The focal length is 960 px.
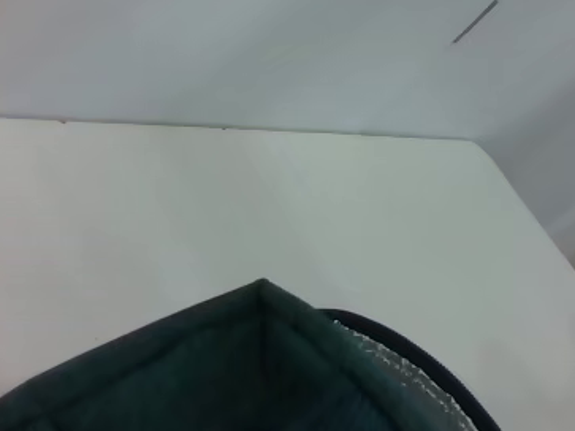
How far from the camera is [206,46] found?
51.6cm

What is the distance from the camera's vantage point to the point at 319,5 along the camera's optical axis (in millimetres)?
538

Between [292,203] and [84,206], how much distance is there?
0.167 meters

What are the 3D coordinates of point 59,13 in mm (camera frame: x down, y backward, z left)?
(-90, -432, 101)

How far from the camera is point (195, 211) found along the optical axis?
21.07 inches

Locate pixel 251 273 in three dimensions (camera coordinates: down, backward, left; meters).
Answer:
(0.032, -0.532, 0.020)

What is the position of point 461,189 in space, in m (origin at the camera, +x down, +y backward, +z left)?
(-0.022, -0.806, -0.146)

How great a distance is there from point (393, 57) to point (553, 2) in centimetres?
13.8

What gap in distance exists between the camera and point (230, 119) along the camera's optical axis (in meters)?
0.605

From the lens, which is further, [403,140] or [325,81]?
[403,140]

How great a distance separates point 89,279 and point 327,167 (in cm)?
26.2

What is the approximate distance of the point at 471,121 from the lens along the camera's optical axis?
825 millimetres

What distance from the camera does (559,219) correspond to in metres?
1.285

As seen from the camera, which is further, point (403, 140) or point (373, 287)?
point (403, 140)

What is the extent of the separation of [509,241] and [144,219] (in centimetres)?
39.5

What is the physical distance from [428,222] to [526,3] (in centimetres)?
17.2

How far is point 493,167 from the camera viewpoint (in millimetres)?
887

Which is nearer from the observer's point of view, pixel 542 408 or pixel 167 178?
pixel 167 178

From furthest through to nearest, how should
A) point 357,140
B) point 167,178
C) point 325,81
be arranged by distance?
point 357,140
point 325,81
point 167,178

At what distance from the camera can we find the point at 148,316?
0.456 m

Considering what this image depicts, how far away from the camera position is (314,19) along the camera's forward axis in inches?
21.54

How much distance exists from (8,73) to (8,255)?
0.290ft

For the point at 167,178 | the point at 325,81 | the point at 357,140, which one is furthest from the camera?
the point at 357,140
